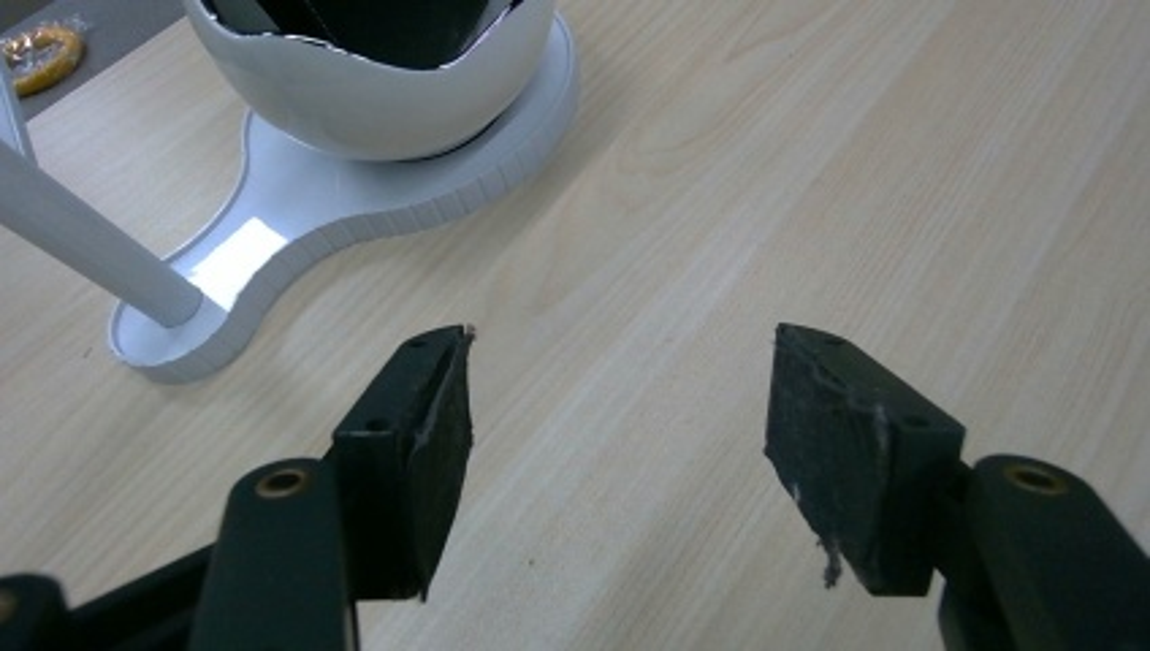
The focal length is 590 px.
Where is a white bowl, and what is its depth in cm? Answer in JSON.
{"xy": [364, 109], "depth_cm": 19.7}
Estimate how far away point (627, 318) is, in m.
0.21
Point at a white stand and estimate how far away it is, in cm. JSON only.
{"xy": [313, 204], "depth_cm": 24.9}
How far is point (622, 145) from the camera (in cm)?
25.7
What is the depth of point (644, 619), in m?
0.16
